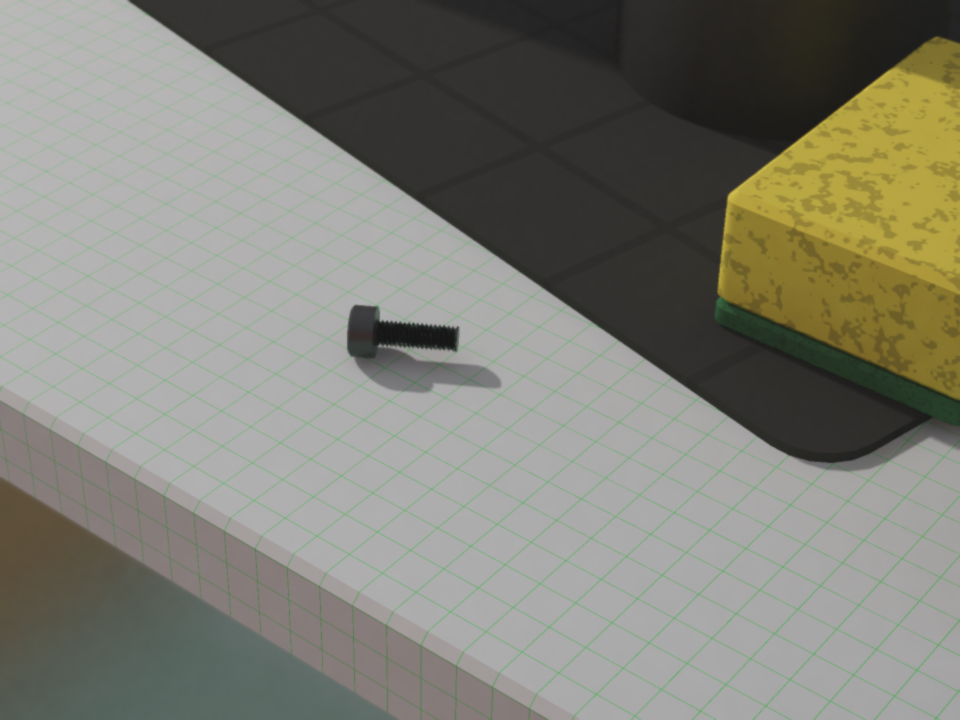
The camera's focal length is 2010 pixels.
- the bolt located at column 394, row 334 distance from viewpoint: 17.1 inches
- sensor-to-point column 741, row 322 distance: 17.4 inches
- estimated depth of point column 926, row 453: 16.4 inches
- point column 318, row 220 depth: 19.0 inches
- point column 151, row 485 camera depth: 16.0 inches
